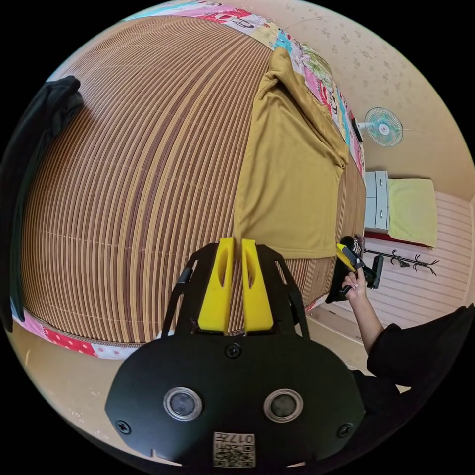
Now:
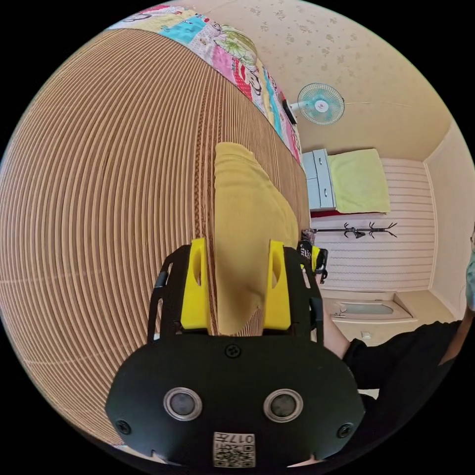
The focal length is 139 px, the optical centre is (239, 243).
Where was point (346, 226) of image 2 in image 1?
[393, 253]
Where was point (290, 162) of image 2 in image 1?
[355, 173]
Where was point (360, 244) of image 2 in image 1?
[403, 276]
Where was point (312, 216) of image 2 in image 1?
[366, 234]
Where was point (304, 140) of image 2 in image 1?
[369, 159]
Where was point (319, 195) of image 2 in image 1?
[375, 215]
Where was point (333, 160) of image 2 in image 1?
[393, 184]
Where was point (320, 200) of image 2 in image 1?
[375, 220]
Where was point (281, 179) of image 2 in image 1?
[347, 183]
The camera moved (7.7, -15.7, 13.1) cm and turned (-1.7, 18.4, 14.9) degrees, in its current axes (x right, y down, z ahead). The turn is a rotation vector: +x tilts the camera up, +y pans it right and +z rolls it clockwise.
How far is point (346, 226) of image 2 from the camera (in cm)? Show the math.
Same point in image 1: (393, 253)
Lens distortion: too large to triangulate
Depth by eye: about 164.7 cm
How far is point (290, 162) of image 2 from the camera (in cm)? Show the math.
Same point in image 1: (355, 173)
Lens distortion: too large to triangulate
Depth by eye: about 61.2 cm
